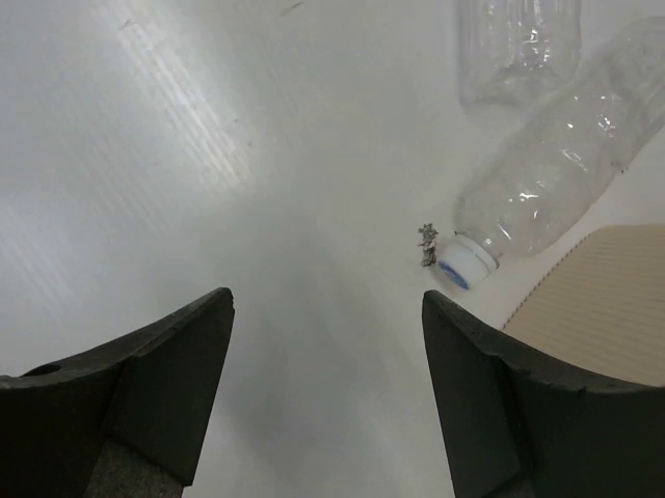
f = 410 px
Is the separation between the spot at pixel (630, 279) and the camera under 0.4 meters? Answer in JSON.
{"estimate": true}
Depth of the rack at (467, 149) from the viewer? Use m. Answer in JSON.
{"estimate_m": null}
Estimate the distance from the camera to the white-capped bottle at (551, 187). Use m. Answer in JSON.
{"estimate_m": 0.251}
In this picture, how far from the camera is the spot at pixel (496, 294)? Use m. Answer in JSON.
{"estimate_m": 0.299}
